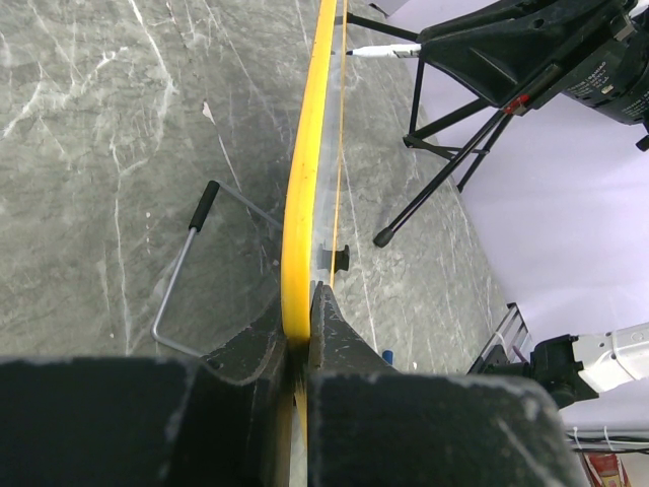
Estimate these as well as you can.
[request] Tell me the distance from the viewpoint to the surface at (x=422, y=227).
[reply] 659 millimeters
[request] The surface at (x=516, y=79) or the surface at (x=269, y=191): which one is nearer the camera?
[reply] The surface at (x=516, y=79)
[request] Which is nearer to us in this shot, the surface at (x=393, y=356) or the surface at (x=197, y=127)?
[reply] The surface at (x=197, y=127)
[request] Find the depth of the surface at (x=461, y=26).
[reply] 293 millimeters
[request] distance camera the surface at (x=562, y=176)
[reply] 767 millimeters
